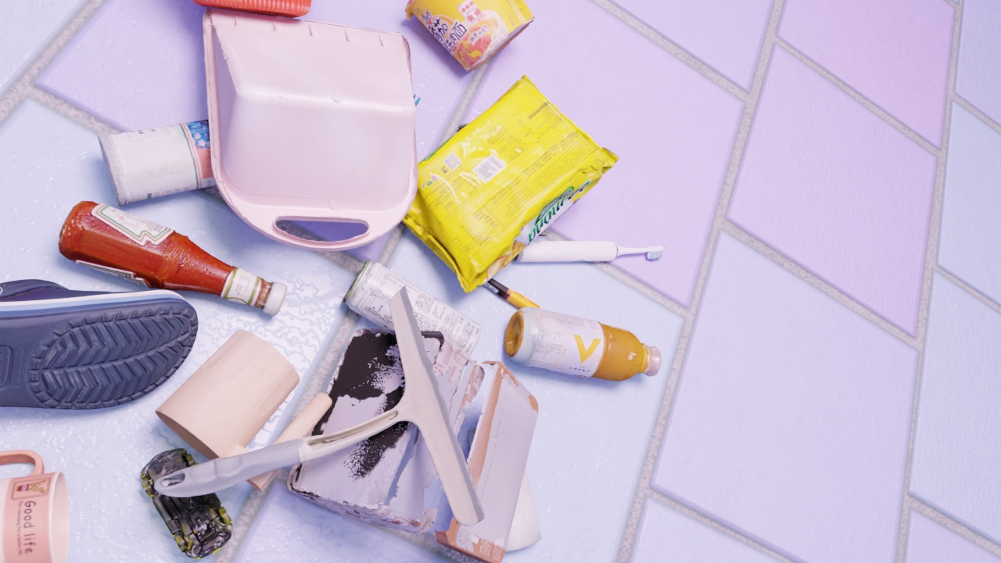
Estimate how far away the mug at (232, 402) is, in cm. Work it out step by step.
Edges: (196, 451), (288, 360)
True size: about 12.0 cm
Size in the image = sqrt((288 - 196)^2 + (451 - 360)^2) = 129 px
Focal length: about 720 px
Depth = focal length * true size / size in the image = 720 * 12.0 / 129 = 67.0 cm
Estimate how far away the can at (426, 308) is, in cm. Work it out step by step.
Edges: (354, 280), (472, 351)
True size: about 15.0 cm
Size in the image = sqrt((472 - 354)^2 + (351 - 280)^2) = 138 px
Depth = focal length * true size / size in the image = 720 * 15.0 / 138 = 78.3 cm
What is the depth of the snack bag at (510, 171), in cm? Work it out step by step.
Edges: (426, 245), (567, 117)
True size: about 21.9 cm
Size in the image = sqrt((567 - 426)^2 + (245 - 117)^2) = 190 px
Depth = focal length * true size / size in the image = 720 * 21.9 / 190 = 83.0 cm
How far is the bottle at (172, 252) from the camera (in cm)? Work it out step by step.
Edges: (63, 223), (285, 298)
True size: about 23.0 cm
Size in the image = sqrt((285 - 63)^2 + (298 - 223)^2) = 234 px
Depth = focal length * true size / size in the image = 720 * 23.0 / 234 = 70.8 cm
